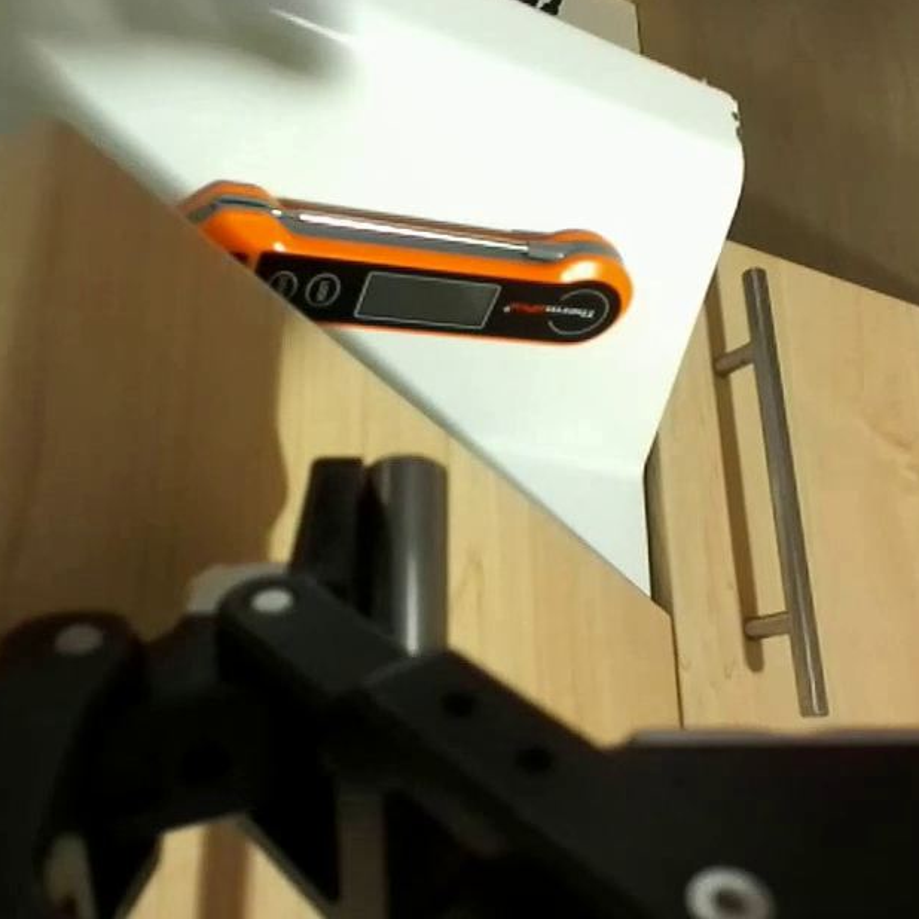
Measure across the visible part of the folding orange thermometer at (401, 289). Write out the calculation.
Real size ≈ 3.6 cm
Edges: (397, 327), (411, 219)
Size in the image = √((411 - 397)² + (327 - 219)²) = 109 px
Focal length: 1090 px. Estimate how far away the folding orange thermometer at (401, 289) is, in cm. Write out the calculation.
Depth = focal length · real size / size in the image = 1090 · 3.6 / 109 = 36.0 cm
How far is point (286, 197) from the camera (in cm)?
34.1
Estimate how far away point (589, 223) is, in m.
0.376
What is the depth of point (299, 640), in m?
0.108
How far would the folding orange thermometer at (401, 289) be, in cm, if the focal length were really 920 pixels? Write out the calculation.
Depth = focal length · real size / size in the image = 920 · 3.6 / 109 = 30.4 cm
